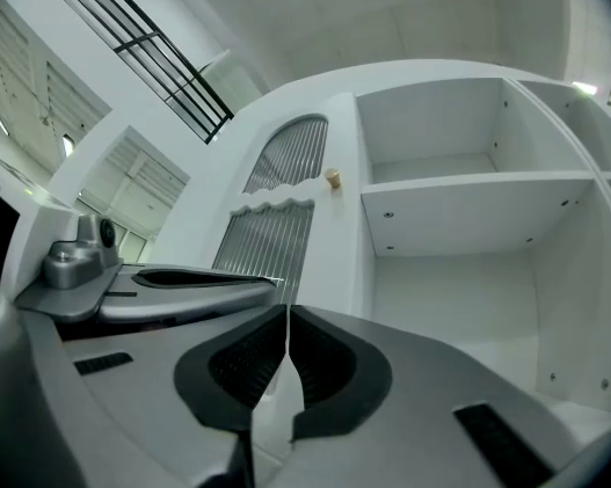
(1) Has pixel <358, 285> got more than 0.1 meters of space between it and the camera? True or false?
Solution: true
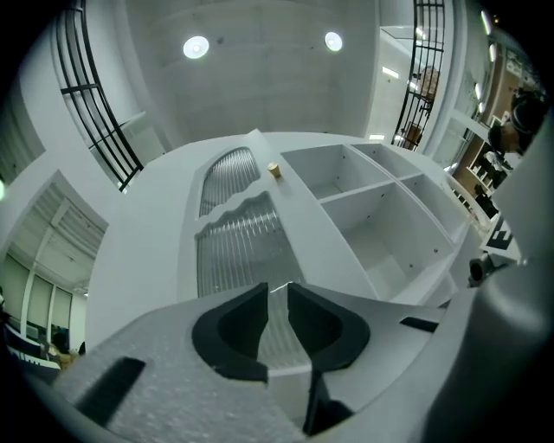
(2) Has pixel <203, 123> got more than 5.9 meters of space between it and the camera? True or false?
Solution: false
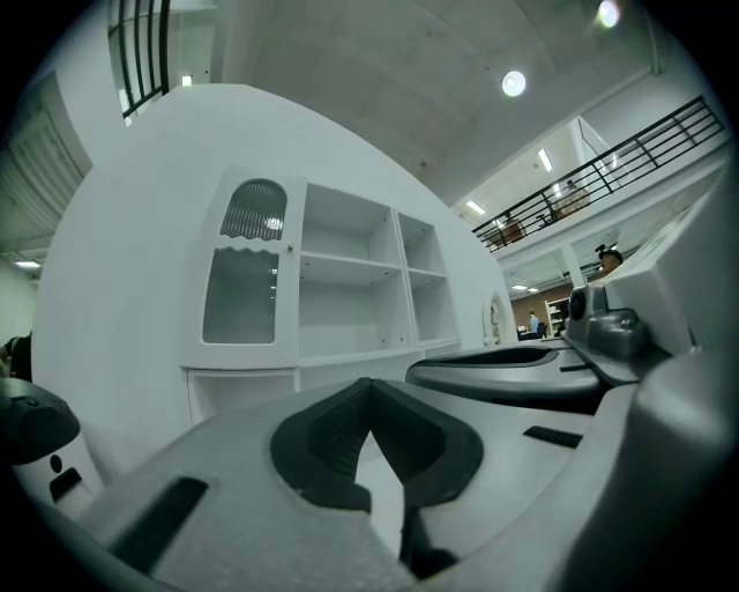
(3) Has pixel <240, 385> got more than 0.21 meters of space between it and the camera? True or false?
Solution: true
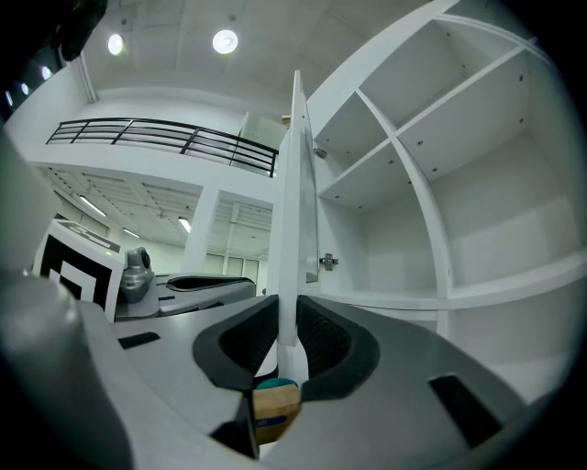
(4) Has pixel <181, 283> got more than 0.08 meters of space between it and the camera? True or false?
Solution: true
